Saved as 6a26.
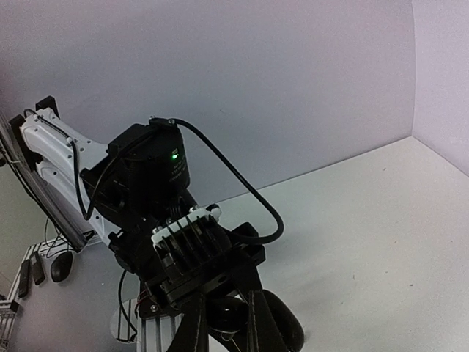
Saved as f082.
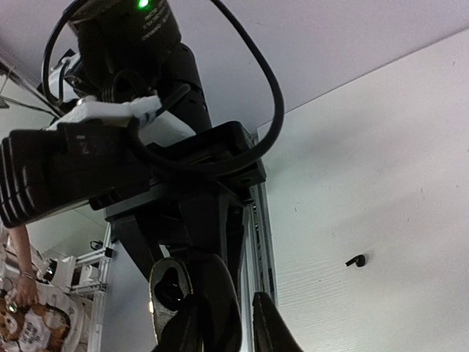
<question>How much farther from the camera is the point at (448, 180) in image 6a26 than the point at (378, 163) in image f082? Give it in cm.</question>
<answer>7.8 cm</answer>
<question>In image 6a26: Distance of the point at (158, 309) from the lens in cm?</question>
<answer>41.1 cm</answer>
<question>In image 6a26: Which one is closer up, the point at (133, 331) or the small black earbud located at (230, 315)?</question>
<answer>the small black earbud located at (230, 315)</answer>
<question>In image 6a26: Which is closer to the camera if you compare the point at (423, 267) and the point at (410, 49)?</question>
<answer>the point at (423, 267)</answer>
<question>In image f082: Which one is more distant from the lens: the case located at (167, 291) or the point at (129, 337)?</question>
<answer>the point at (129, 337)</answer>
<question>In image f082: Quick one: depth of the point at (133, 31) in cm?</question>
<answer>11.4 cm</answer>
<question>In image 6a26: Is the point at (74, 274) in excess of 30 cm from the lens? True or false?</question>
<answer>true</answer>
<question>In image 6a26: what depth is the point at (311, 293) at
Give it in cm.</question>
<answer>38.1 cm</answer>
